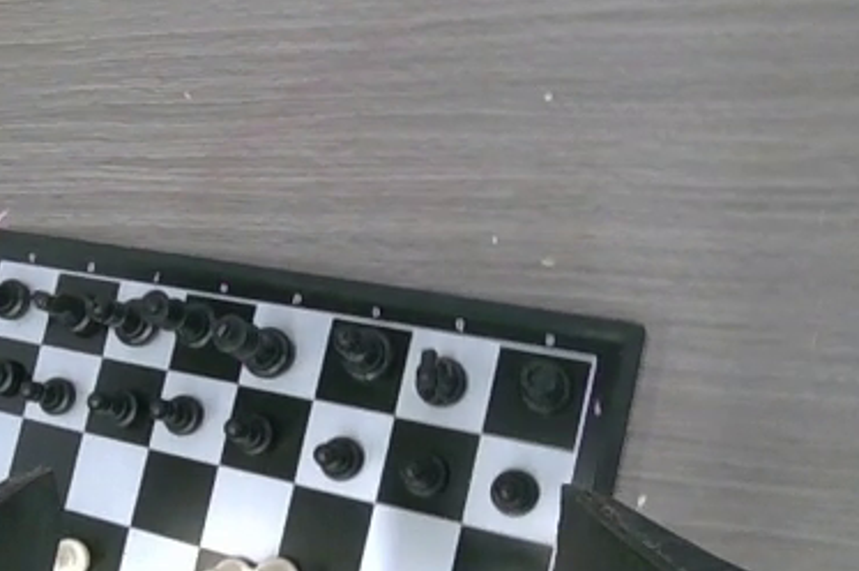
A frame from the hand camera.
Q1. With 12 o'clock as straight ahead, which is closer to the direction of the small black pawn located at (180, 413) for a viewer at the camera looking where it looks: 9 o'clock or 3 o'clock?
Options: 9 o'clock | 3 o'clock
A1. 9 o'clock

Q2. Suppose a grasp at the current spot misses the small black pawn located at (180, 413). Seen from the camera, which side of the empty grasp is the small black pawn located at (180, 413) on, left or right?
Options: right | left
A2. left

